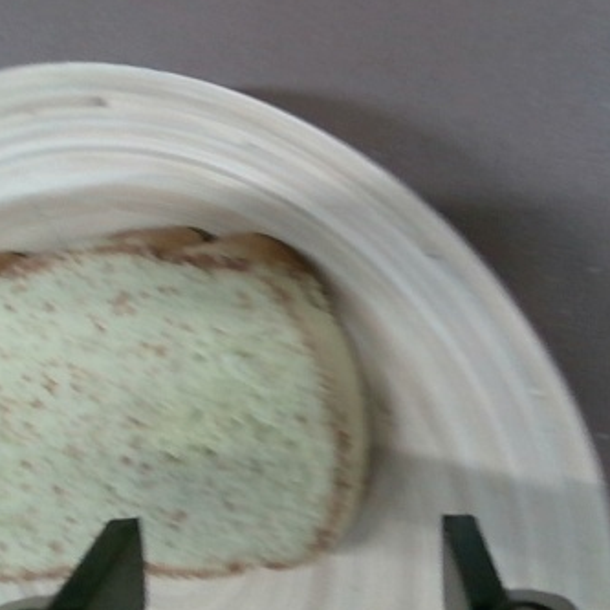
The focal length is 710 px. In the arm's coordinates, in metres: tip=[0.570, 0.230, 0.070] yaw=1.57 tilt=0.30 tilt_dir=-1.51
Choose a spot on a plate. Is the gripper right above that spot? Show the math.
Plate: at (37, 156)
Spot straight below the gripper: (339, 478)
Error right in the image ~ -0.097 m
Error up in the image ~ 0.094 m
Image right, in the arm's axes = (cos(yaw), sin(yaw)) = (cos(1.57), sin(1.57)) = (0.001, 1.000)
Image up, in the arm's axes = (-sin(yaw), cos(yaw)) = (-1.000, 0.001)
Move = error right * image right + error up * image up = -0.097 * (0.001, 1.000) + 0.094 * (-1.000, 0.001) = (-0.094, -0.097) m
New position = tip + move = (0.570, 0.230) + (-0.094, -0.097) = (0.476, 0.133) m
Distance to move = sqrt((-0.094)**2 + (-0.097)**2) = 0.135 m
Lined up (within 0.02 m)? 0.135 >= 0.02, so no
